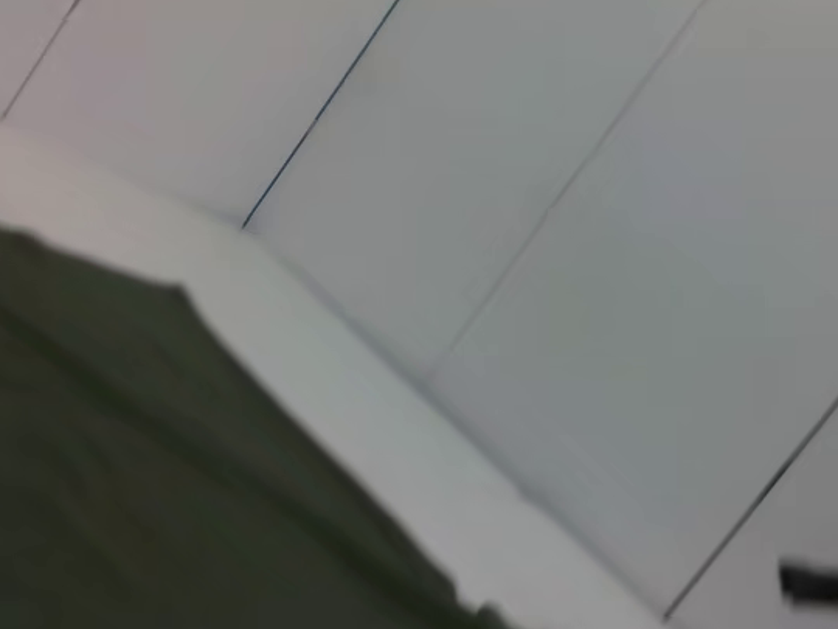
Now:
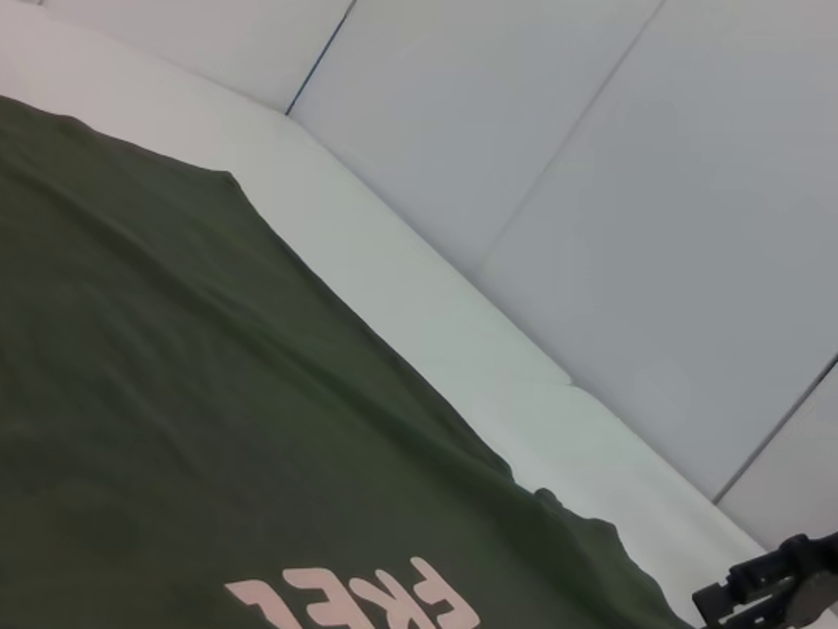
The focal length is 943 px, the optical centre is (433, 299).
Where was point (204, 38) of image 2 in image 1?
[165, 152]
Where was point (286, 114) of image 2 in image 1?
[243, 226]
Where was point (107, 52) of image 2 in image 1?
[68, 165]
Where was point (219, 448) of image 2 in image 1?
[155, 564]
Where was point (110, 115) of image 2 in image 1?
[67, 227]
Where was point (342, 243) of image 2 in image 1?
[294, 353]
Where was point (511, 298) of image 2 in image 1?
[462, 409]
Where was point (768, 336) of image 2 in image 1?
[712, 449]
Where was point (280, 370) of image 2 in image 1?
[222, 483]
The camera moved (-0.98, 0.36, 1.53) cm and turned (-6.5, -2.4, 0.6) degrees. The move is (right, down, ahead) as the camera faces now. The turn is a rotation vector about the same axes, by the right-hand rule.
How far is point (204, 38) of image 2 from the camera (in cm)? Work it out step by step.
Match in image 1: (165, 152)
Lens distortion: small
Corrected for the turn = (165, 152) rotated by (6.5, 2.4, -0.6) degrees = (199, 45)
Shift in y = 45 - 38 = 7 px, too small to triangulate
Depth by eye ≈ 112.6 cm
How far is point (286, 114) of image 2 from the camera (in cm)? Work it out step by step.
Match in image 1: (243, 226)
Lens distortion: small
Corrected for the turn = (243, 226) rotated by (6.5, 2.4, -0.6) degrees = (280, 120)
Shift in x = 280 - 286 = -6 px, too small to triangulate
Depth by eye ≈ 130.7 cm
